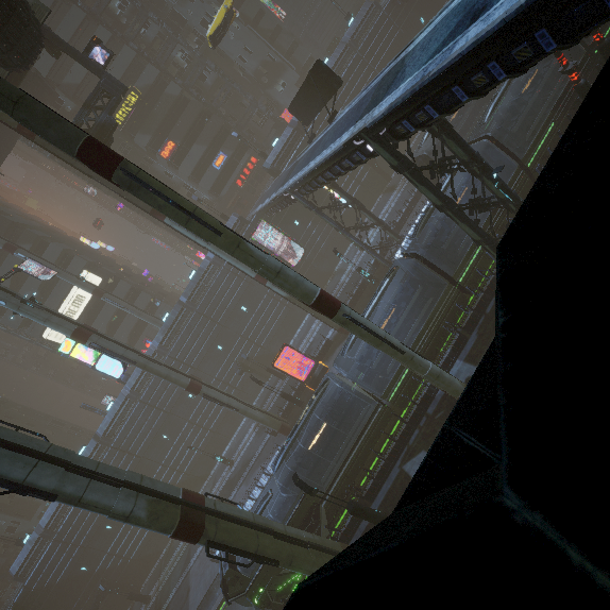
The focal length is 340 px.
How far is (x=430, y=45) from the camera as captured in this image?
11.2 m

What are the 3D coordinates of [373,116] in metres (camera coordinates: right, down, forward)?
(2.63, -7.16, 13.03)

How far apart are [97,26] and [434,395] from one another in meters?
56.7

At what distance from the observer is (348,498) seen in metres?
20.6

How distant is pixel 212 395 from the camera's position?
28.4 metres

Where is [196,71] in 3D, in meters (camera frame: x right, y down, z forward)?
(-14.82, -31.85, 47.54)

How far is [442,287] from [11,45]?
27486 mm

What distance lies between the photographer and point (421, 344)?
20157 mm

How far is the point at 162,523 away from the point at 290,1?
62.0 metres

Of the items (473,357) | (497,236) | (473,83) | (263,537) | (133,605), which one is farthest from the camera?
(133,605)

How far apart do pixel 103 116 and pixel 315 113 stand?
15167mm

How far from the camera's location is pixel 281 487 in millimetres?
21423

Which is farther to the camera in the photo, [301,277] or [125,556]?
[125,556]

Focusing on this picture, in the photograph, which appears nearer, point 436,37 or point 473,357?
point 436,37

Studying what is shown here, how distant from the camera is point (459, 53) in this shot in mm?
8334

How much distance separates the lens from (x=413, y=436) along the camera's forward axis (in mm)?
18919

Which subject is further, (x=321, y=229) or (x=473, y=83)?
(x=321, y=229)

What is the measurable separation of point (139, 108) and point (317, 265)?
29.8 meters

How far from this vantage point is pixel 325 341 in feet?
109

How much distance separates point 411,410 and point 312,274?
26236 mm

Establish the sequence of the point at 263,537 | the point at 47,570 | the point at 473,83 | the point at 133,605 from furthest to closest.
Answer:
the point at 133,605
the point at 47,570
the point at 263,537
the point at 473,83

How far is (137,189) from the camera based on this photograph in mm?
11205

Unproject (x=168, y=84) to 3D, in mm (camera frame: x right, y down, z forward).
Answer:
(-17379, -28125, 44457)
